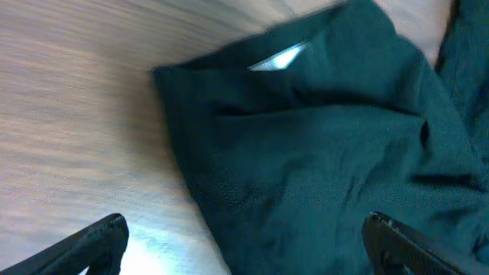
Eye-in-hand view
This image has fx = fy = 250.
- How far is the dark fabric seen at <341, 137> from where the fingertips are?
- 0.188 m
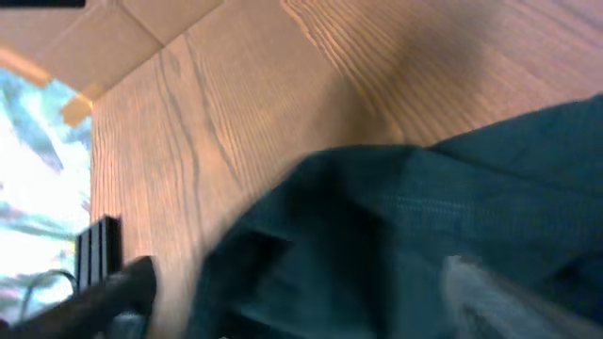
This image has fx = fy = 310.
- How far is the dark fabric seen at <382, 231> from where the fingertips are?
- 0.197 m
